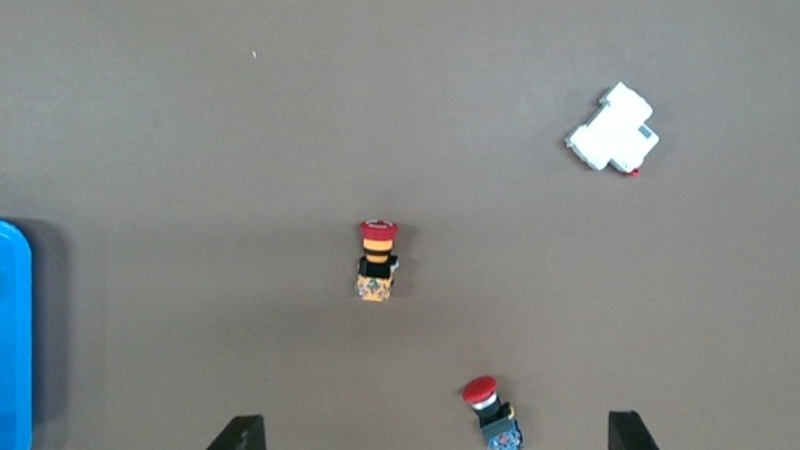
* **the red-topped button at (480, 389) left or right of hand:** Right
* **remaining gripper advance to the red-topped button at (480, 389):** 16 in
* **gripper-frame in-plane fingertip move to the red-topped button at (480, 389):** 1 in to the right, then 7 in down
